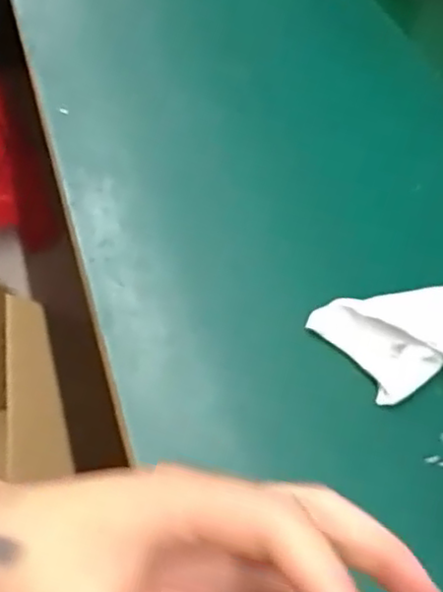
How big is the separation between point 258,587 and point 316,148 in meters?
0.56

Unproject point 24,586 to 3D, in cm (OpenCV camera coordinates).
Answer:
(-5.8, 8.5, 20.5)

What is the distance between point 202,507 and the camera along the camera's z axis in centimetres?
20.6

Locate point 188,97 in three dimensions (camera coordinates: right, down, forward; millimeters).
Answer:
(-37, -229, 756)

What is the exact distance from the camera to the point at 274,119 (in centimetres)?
74.0

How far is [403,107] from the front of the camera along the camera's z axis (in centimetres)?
68.3

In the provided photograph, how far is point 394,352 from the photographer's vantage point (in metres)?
0.41

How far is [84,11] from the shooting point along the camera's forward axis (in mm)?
727

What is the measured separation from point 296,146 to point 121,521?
585 millimetres

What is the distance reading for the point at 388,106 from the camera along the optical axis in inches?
27.30

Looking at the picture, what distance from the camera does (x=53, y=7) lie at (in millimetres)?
722

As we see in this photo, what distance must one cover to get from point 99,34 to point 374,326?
1.662 ft

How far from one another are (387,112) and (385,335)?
0.37m

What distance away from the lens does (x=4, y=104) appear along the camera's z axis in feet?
3.53

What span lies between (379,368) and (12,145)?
90.5 cm

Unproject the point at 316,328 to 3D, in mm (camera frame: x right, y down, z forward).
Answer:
(59, 19, 419)

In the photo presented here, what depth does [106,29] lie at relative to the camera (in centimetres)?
73.5
